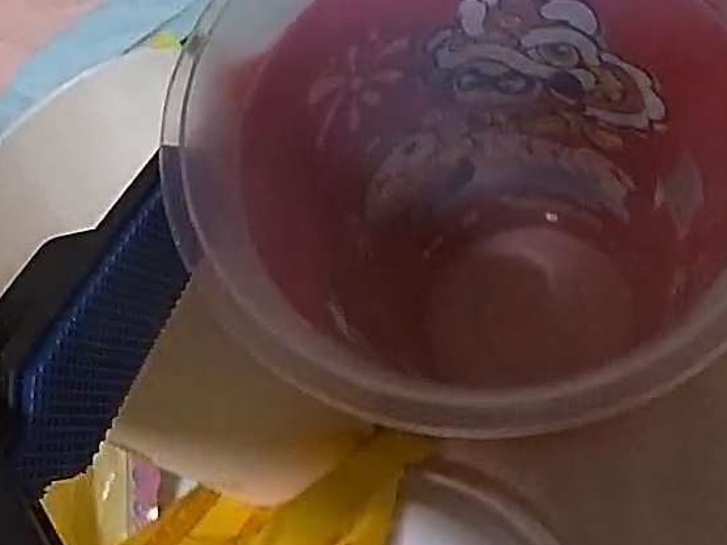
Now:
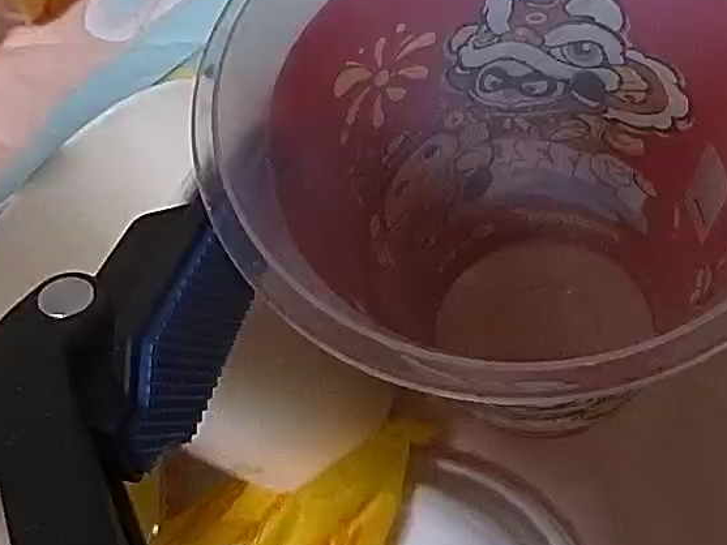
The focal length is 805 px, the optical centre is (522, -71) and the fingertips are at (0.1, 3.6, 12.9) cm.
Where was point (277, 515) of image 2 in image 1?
[257, 532]
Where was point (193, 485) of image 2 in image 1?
[163, 496]
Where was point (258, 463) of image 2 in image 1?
[232, 475]
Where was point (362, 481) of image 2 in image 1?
[349, 498]
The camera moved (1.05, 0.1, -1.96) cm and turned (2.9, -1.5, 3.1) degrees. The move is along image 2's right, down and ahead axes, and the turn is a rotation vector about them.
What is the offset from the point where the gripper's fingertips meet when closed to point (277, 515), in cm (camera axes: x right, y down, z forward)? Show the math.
In image 1: (257, 532)
Lens distortion: too large to triangulate
Depth by eye ≈ 13.1 cm
Right of the camera ≈ -5.2 cm
Down from the camera ≈ 12.4 cm
From the fingertips = (right, down, depth) - fingertips = (-5.2, 12.4, 13.1) - (0.1, 3.6, 12.9) = (-5.3, 8.8, 0.2) cm
Would closing now pinch that exact spot? no
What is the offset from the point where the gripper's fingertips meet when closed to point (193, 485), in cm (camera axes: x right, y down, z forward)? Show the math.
In image 1: (163, 496)
Lens distortion: too large to triangulate
Depth by eye ≈ 13.8 cm
Right of the camera ≈ -7.4 cm
Down from the camera ≈ 12.5 cm
From the fingertips = (right, down, depth) - fingertips = (-7.4, 12.5, 13.8) - (0.1, 3.6, 12.9) = (-7.5, 8.9, 0.9) cm
Would closing now pinch that exact spot? no
